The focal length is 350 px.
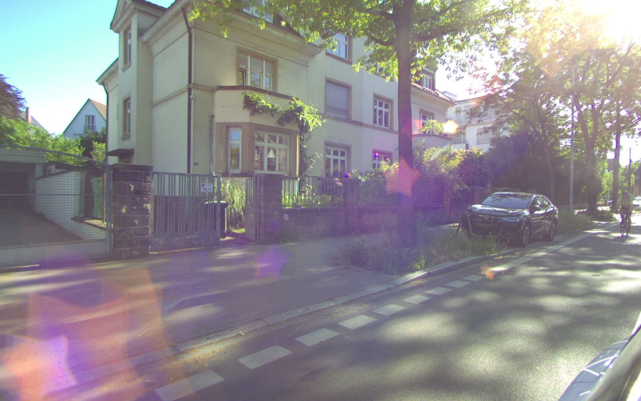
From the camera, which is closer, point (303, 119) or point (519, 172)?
point (303, 119)

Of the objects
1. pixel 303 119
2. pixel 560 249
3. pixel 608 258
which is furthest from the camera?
pixel 303 119

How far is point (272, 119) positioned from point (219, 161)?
2651mm

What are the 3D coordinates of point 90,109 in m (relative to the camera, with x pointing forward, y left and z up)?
(51.88, 34.59, 13.21)

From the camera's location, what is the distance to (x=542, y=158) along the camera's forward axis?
26.6 metres

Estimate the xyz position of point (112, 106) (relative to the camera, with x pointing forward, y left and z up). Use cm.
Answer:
(2089, 1258, 547)

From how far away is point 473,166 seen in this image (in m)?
23.7

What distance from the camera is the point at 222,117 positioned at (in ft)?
43.3

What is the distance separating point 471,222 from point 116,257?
984 cm

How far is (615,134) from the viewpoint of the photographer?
36784 mm

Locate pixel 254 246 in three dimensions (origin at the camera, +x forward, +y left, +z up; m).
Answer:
(8.44, 1.58, -1.07)

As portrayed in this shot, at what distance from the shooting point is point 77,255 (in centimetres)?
645

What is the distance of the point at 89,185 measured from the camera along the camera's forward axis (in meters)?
9.52

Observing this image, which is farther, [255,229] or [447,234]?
[447,234]

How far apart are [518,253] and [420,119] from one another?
1614cm

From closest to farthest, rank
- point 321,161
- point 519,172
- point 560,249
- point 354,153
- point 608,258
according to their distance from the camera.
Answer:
point 608,258 < point 560,249 < point 321,161 < point 354,153 < point 519,172

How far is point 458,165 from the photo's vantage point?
20851 millimetres

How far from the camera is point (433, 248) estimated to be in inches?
319

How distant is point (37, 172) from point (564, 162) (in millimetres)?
34333

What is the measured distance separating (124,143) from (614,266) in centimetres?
1857

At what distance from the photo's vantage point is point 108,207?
676 cm

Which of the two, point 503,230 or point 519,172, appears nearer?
point 503,230

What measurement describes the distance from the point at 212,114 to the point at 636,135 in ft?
128
